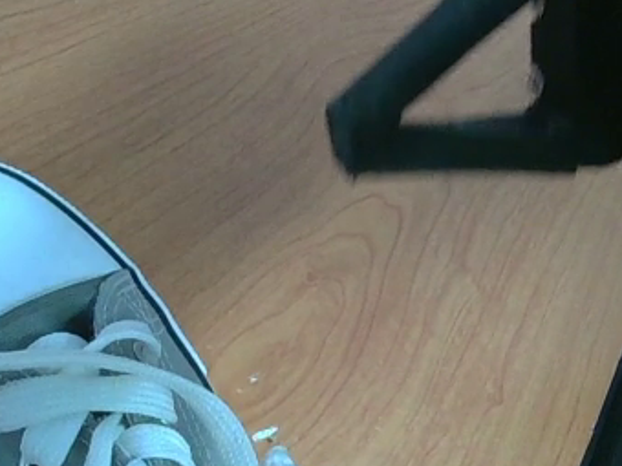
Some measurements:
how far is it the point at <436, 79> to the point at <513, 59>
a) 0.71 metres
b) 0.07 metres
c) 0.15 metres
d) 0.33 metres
d)
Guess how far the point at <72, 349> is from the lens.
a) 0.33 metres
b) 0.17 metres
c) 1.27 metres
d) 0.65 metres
b)
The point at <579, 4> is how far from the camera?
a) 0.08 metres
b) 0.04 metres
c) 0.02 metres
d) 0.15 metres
d)
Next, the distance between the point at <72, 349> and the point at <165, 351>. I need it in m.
0.03 metres
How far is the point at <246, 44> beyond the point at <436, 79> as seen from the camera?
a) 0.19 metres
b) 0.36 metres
a)
